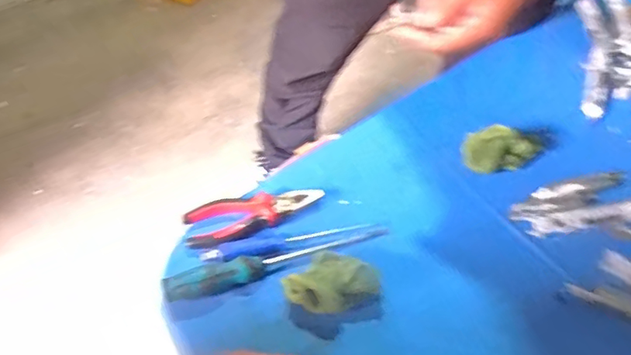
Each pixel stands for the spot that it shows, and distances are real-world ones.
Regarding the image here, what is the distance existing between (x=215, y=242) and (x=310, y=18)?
1.483ft

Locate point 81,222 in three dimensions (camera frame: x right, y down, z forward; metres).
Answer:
(-0.648, 0.126, 1.522)

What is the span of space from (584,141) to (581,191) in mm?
97

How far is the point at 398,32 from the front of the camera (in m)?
0.543

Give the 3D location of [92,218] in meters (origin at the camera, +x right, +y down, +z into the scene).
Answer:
(-0.619, 0.113, 1.524)

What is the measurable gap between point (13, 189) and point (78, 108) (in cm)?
32.9

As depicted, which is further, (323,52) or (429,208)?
(323,52)

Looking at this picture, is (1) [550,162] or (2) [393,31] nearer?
(2) [393,31]

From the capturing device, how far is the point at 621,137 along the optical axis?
2.262ft

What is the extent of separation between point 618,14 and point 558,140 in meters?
0.284

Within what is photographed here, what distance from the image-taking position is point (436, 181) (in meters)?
0.660

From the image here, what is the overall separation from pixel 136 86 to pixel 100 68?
154 mm

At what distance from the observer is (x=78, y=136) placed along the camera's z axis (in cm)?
162.6

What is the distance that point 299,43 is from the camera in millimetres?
955

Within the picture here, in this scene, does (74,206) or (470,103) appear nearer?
(470,103)

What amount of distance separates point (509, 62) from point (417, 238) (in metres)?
0.335

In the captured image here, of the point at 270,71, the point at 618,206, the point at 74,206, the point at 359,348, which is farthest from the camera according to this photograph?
the point at 74,206

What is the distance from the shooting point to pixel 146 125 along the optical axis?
1.636 metres

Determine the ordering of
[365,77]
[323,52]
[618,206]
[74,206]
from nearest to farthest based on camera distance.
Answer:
[618,206]
[323,52]
[74,206]
[365,77]

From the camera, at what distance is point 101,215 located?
1526 millimetres

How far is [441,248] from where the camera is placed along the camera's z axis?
23.92 inches

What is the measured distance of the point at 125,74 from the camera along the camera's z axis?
178.0 centimetres

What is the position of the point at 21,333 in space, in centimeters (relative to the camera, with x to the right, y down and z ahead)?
(-81.5, 43.3, 152.0)
